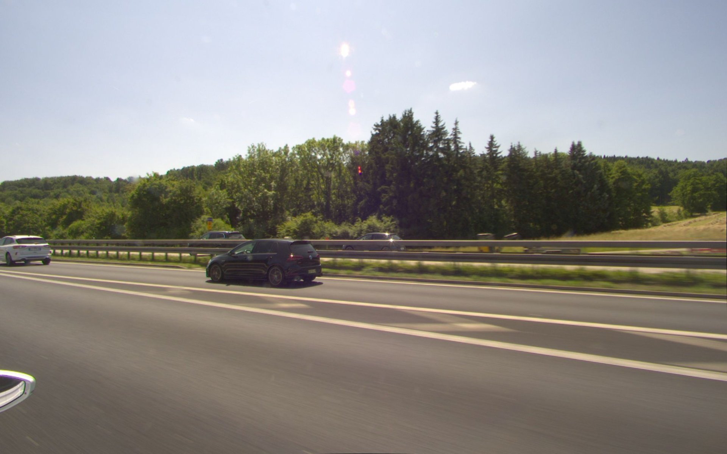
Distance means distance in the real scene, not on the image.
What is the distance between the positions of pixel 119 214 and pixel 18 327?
217 ft

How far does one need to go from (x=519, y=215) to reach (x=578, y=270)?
4781 cm

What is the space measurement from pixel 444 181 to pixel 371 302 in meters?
47.8

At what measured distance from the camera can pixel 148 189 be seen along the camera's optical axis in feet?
165

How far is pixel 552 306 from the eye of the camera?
808cm

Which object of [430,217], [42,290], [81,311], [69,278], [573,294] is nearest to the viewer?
[81,311]

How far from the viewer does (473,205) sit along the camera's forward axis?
55.4 meters

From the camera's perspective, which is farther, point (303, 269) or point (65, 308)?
point (303, 269)

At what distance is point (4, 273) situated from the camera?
1589cm

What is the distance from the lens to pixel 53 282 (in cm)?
1276

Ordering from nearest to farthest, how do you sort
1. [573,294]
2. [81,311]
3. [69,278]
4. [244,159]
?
[81,311]
[573,294]
[69,278]
[244,159]

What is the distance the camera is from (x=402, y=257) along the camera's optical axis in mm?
14146

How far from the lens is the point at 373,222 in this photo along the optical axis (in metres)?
50.3

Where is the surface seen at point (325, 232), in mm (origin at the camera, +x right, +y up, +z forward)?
(-5345, 217, 51071)

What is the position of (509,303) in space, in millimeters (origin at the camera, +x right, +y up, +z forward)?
(3290, -1518, 8430)

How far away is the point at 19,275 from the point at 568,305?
19.7 metres

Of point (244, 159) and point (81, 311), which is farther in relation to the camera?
point (244, 159)

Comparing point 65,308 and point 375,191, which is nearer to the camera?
point 65,308

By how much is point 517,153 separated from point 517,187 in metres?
6.94

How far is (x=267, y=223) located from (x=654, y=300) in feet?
177

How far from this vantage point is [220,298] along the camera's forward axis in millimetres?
9180

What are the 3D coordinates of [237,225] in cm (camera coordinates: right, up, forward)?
(-2259, 150, 6618)

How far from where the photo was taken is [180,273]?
15.7 m
